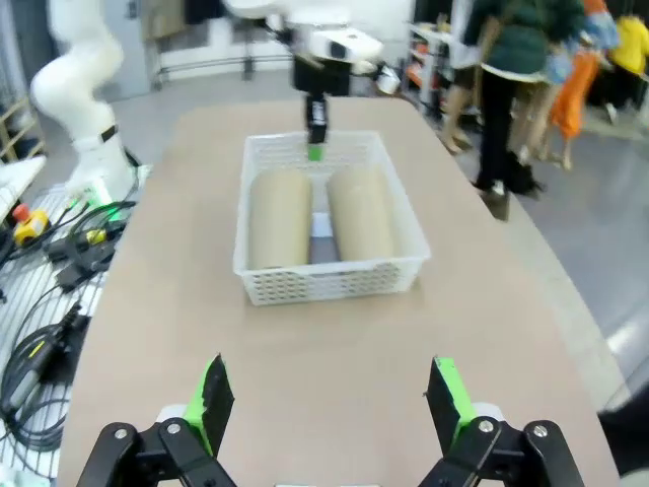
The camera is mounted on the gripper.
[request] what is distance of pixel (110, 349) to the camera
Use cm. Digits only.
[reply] 37.7
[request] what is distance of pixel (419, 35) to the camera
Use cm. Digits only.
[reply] 270.4
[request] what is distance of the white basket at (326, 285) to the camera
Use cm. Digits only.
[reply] 40.9
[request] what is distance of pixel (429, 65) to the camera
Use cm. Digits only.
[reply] 250.6
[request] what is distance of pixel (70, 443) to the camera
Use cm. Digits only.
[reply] 28.9
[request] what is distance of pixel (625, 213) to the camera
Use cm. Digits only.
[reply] 200.5
